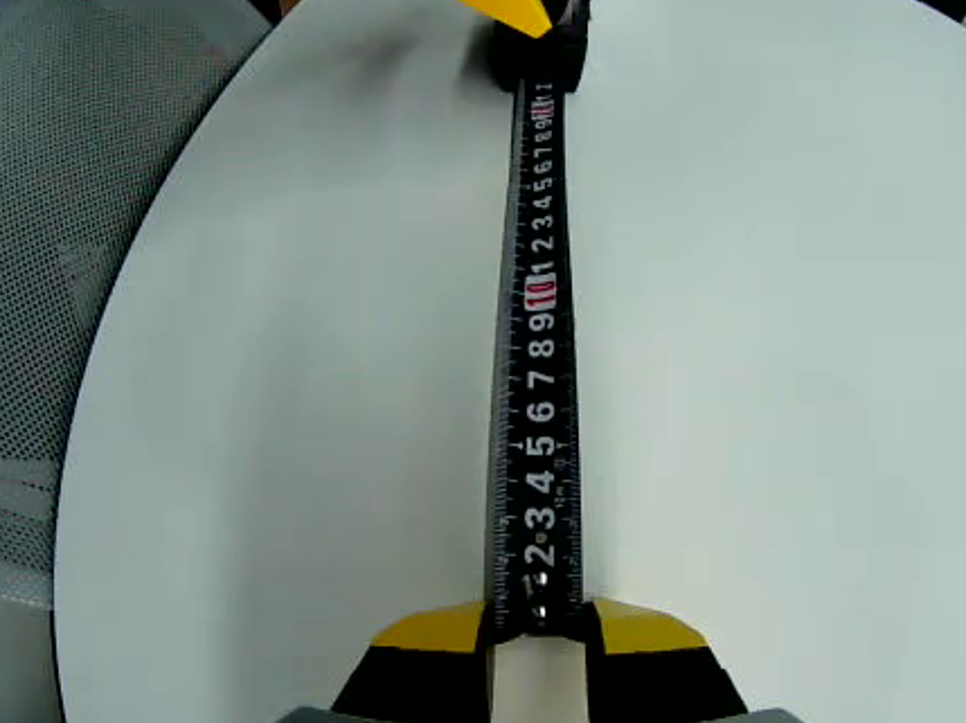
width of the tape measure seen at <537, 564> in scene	2.3 cm
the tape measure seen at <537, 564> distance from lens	11.4 cm
